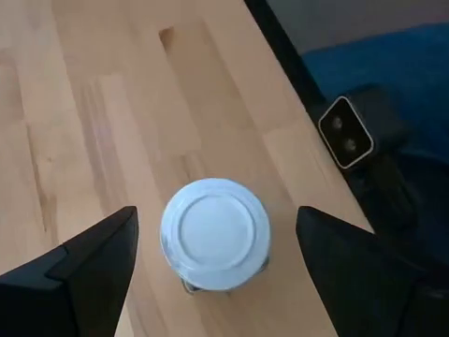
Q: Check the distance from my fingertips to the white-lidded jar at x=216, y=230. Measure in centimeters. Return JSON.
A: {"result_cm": 0.7}
